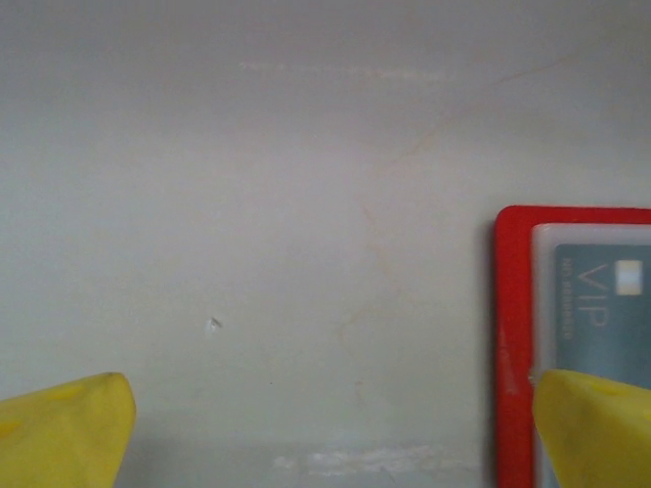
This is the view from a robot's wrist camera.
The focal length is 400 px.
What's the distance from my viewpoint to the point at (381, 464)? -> 12.7 cm
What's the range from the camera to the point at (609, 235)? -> 12.7 cm
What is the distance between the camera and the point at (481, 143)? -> 13.5 cm
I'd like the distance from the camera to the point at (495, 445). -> 13.0 cm
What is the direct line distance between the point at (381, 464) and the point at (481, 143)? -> 11.0 cm
